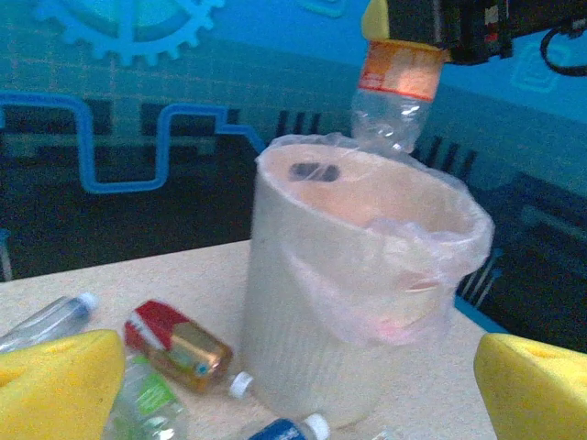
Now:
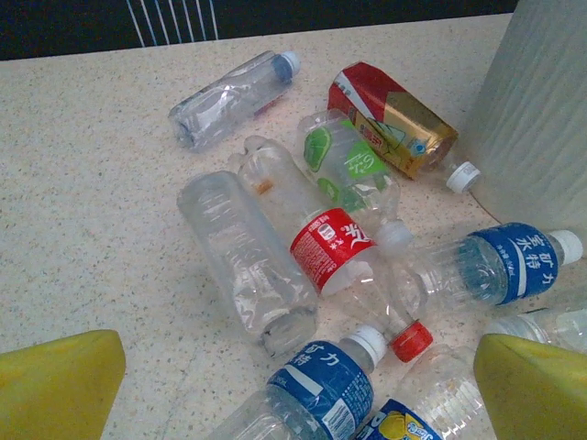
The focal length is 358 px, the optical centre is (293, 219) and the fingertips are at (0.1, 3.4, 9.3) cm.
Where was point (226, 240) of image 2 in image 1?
out of view
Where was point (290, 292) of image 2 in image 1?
out of view
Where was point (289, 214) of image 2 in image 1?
out of view
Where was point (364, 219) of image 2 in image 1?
out of view
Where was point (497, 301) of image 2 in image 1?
out of view
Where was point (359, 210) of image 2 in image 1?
out of view
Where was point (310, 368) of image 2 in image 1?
out of view
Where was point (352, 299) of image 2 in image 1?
out of view
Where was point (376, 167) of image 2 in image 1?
[166, 397]
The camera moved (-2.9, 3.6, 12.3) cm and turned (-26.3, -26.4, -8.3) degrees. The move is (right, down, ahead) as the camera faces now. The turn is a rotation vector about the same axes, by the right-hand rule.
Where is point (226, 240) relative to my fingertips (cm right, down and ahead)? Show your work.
Same point in image 1: out of view, so can't triangulate
Estimated depth ~ 25.1 cm
Right of the camera = (x - centre x) * depth / focal length = (226 - 293) * 25.1 / 358 = -4.7 cm
Down from the camera = (y - centre y) * depth / focal length = (240 - 219) * 25.1 / 358 = 1.5 cm
Offset = (right, down, depth) - fingertips = (-4.7, 1.5, 25.1) - (0.1, 3.4, 9.3) = (-4.8, -1.9, 15.8) cm
Between the fingers? no
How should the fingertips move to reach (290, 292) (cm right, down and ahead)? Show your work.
Same point in image 1: out of view, so can't triangulate
Estimated depth ~ 23.1 cm
Right of the camera = (x - centre x) * depth / focal length = (290 - 293) * 23.1 / 358 = -0.2 cm
Down from the camera = (y - centre y) * depth / focal length = (292 - 219) * 23.1 / 358 = 4.7 cm
Offset = (right, down, depth) - fingertips = (-0.2, 4.7, 23.1) - (0.1, 3.4, 9.3) = (-0.3, 1.3, 13.8) cm
Between the fingers? no
